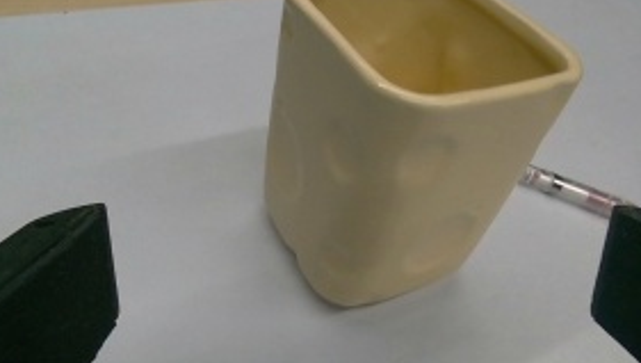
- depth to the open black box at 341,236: Not visible
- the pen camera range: 28.2 cm
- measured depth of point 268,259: 22.3 cm
